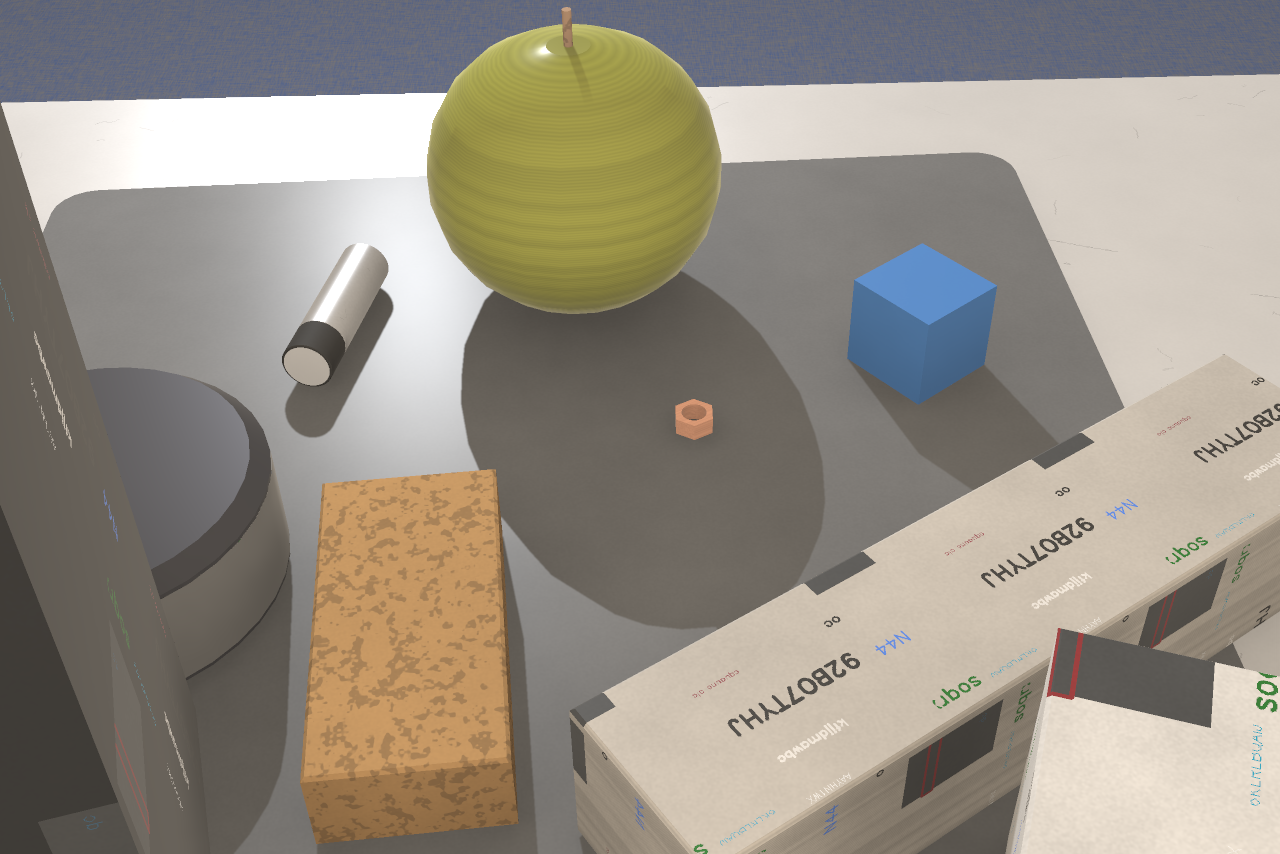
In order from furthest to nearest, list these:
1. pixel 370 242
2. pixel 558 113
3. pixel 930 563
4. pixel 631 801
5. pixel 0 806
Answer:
pixel 370 242 → pixel 558 113 → pixel 930 563 → pixel 631 801 → pixel 0 806

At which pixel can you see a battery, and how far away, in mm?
(335, 315), 423 mm

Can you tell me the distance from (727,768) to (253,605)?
0.126 metres

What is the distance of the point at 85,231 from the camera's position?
1.579 ft

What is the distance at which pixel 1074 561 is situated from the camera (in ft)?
1.020

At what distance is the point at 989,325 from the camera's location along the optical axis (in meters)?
0.414

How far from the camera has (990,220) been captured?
477 mm

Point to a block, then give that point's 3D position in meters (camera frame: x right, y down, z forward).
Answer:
(920, 322), at (0.072, -0.027, 0.395)

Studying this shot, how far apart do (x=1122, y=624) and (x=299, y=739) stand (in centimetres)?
17.2

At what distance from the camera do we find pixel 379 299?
17.75 inches

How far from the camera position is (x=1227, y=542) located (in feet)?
1.031

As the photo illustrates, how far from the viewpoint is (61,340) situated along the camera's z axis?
0.250 metres

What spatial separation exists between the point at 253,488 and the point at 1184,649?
0.206 meters

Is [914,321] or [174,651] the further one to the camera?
[914,321]

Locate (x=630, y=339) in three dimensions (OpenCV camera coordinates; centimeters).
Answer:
(-0.3, -2.5, 43.4)

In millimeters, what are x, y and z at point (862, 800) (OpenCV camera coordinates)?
(40, 67, 276)

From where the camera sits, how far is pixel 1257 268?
0.457m

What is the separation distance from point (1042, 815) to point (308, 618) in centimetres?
18.3
